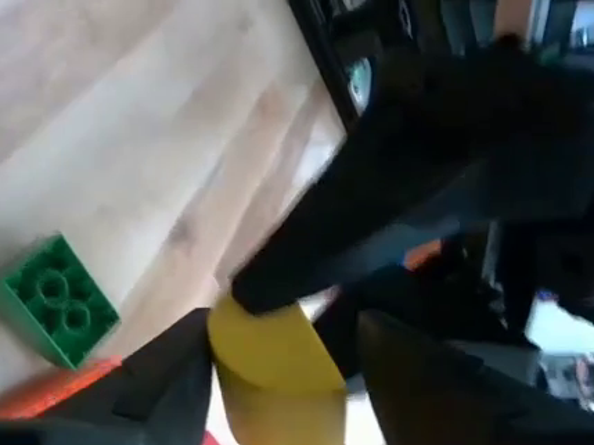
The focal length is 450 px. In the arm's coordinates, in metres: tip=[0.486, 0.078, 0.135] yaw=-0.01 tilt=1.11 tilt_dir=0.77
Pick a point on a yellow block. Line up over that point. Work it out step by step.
Yellow block: pixel (281, 383)
Going straight down, the gripper lands at: (11, 358)
Error right in the picture ≈ -0.023 m (measured parallel to the ground, though from here the point appears right of the landing spot)
Error up in the picture ≈ -0.013 m
Picture right, in the arm's axes = (cos(yaw), sin(yaw)) = (cos(-0.01), sin(-0.01)) = (1.000, -0.010)
Picture up, in the arm's axes = (-sin(yaw), cos(yaw)) = (0.010, 1.000)
Move = error right · picture right + error up · picture up = -0.023 · (1.000, -0.010) + (-0.013) · (0.010, 1.000) = (-0.023, -0.013) m
New position = tip + move = (0.486, 0.078) + (-0.023, -0.013) = (0.463, 0.065) m
Distance to move = √((-0.023)² + (-0.013)²) = 0.026 m
Lined up before moving (within 0.02 m)? 0.026 ≥ 0.02, so no
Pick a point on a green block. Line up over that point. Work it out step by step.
Green block: pixel (45, 295)
Going straight down, the gripper lands at: (11, 358)
Error right in the picture ≈ 0.000 m
Error up in the picture ≈ 0.024 m
Picture right, in the arm's axes = (cos(yaw), sin(yaw)) = (cos(-0.01), sin(-0.01)) = (1.000, -0.010)
Picture up, in the arm's axes = (-sin(yaw), cos(yaw)) = (0.010, 1.000)
Move = error right · picture right + error up · picture up = 0.000 · (1.000, -0.010) + 0.024 · (0.010, 1.000) = (0.000, 0.024) m
New position = tip + move = (0.486, 0.078) + (0.000, 0.024) = (0.486, 0.102) m
Distance to move = √(0.000² + 0.024²) = 0.024 m
Lined up before moving (within 0.02 m)? 0.024 ≥ 0.02, so no
